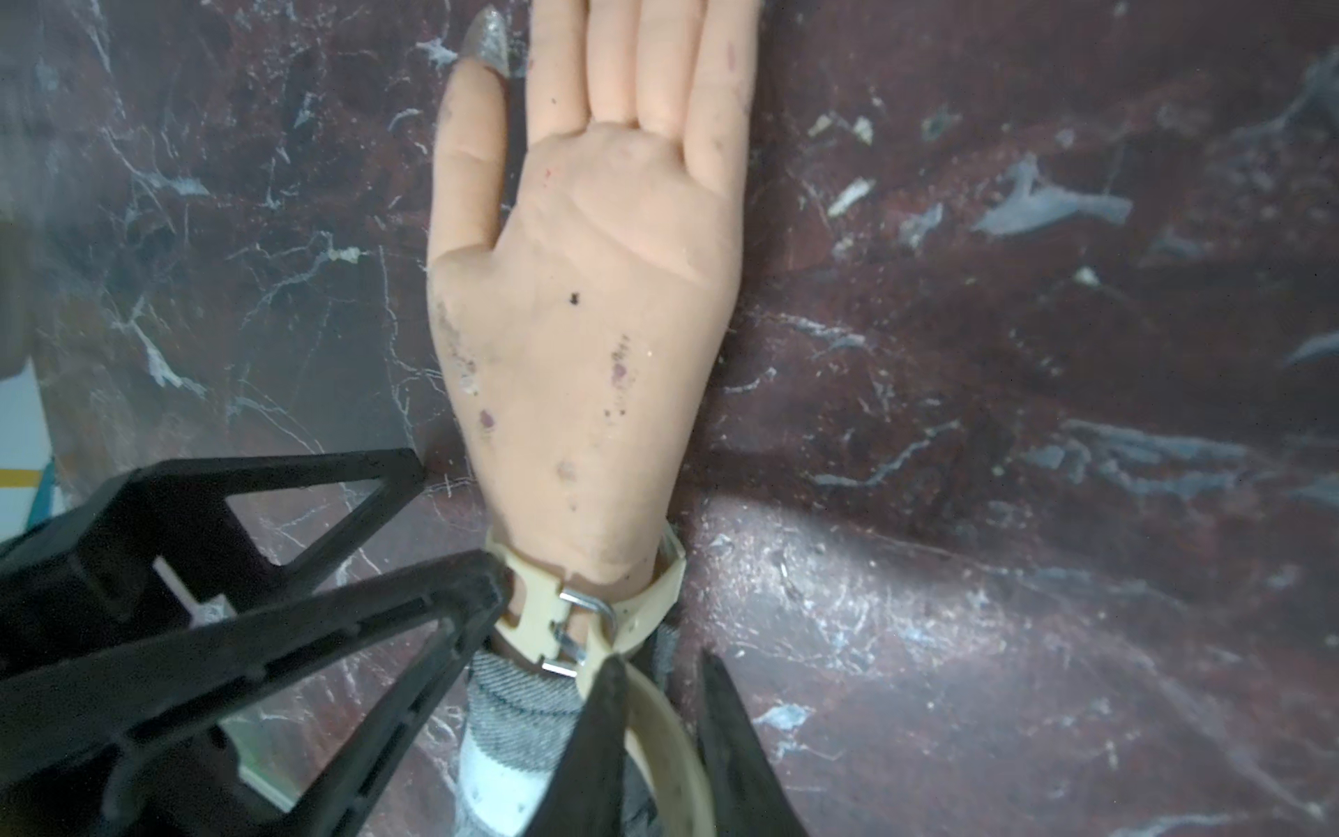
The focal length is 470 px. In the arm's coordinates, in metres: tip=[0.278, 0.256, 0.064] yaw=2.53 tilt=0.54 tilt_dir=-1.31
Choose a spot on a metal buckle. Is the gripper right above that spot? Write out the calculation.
Metal buckle: pixel (588, 602)
Going straight down, the gripper lands at: (736, 569)
Error right in the picture ≈ -0.025 m
Error up in the picture ≈ 0.004 m
Picture right, in the arm's axes = (cos(yaw), sin(yaw)) = (cos(2.53), sin(2.53)) = (-0.819, 0.574)
Picture up, in the arm's axes = (-sin(yaw), cos(yaw)) = (-0.574, -0.819)
Move = error right × picture right + error up × picture up = -0.025 × (-0.819, 0.574) + 0.004 × (-0.574, -0.819) = (0.018, -0.018) m
Goal = tip + move = (0.278, 0.256) + (0.018, -0.018) = (0.296, 0.238) m
Distance to move = √(0.018² + (-0.018)²) = 0.025 m
Lined up (within 0.02 m)? 0.025 ≥ 0.02, so no
